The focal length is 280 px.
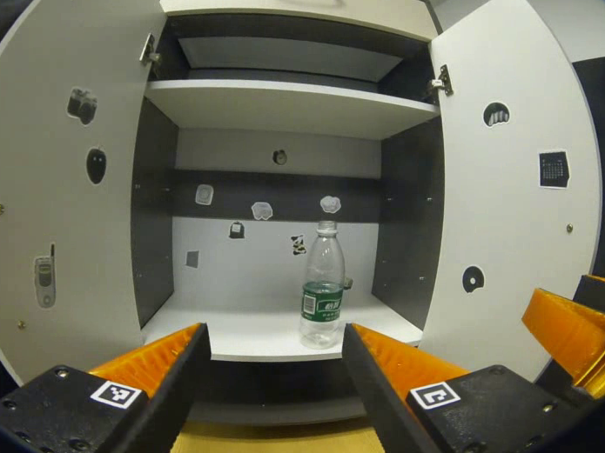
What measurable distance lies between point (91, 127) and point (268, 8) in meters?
0.315

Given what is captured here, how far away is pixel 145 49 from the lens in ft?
0.798

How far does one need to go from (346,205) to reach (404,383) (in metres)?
0.551

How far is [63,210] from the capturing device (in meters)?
0.158

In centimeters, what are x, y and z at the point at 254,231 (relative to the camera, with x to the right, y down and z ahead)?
(-10.4, 1.4, 59.9)

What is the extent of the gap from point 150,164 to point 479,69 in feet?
1.693

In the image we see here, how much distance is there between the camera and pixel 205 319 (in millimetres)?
451

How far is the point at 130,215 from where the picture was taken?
31.9 centimetres

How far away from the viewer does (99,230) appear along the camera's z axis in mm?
221

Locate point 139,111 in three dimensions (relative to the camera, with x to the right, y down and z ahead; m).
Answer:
(-0.207, -0.165, 0.283)

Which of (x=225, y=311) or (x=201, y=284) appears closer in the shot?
(x=225, y=311)

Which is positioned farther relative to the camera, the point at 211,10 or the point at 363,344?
the point at 211,10

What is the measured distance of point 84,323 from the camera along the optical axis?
17.7cm

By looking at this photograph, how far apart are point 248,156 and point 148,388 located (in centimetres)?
56.7

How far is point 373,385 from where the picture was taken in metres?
0.095

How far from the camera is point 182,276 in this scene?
586 millimetres

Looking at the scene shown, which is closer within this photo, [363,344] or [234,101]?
[363,344]

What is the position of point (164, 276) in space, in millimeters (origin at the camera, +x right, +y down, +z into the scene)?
(-275, 121, 502)

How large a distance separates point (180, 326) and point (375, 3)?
2.314 feet

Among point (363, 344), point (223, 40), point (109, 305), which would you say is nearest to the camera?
point (363, 344)

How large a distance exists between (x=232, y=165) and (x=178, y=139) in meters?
0.147

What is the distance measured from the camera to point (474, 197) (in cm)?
31.4

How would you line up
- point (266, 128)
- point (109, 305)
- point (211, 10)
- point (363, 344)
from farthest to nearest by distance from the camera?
point (266, 128) → point (211, 10) → point (109, 305) → point (363, 344)
